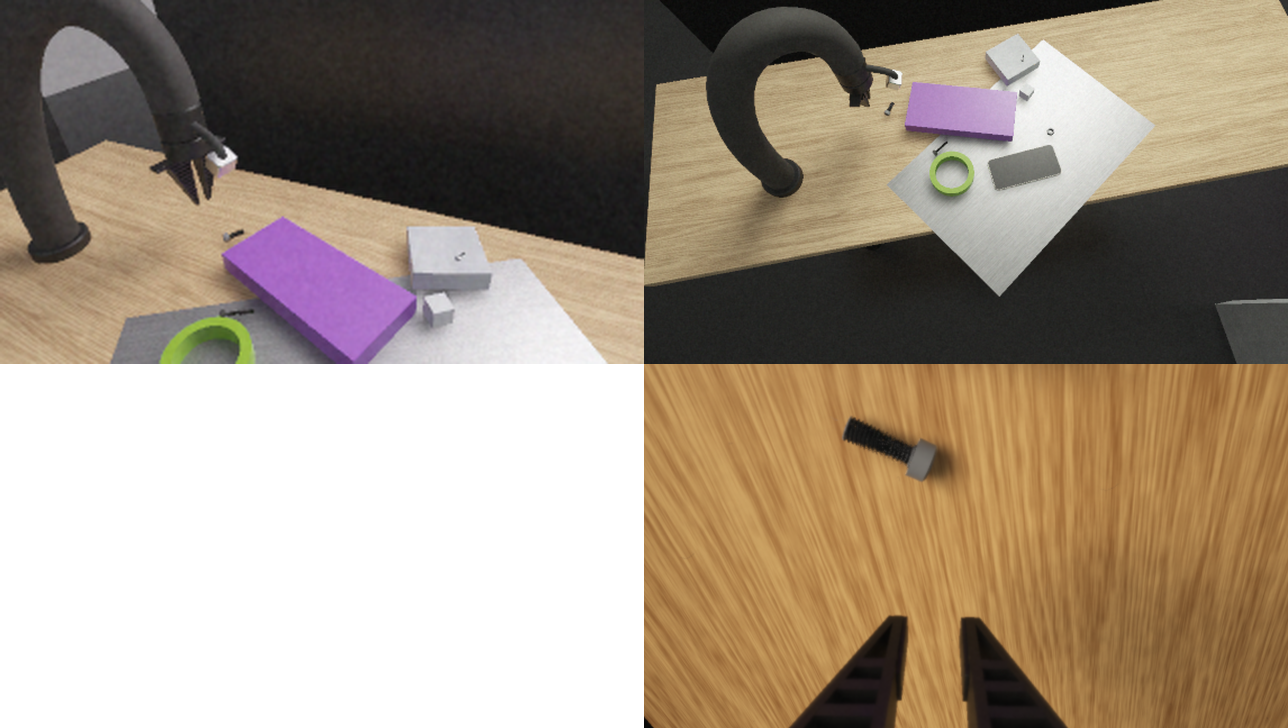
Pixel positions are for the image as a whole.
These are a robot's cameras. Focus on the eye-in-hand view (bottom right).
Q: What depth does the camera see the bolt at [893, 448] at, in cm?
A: Its depth is about 13.8 centimetres.
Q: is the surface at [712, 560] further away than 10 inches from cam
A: no
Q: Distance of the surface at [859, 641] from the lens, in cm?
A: Roughly 19.6 centimetres.
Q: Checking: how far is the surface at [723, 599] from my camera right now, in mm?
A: Close to 178 millimetres.
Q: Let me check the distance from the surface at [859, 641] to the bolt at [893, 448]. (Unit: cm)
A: Just about 10.9 centimetres.
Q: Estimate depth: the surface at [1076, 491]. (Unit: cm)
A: Approximately 16.3 centimetres.
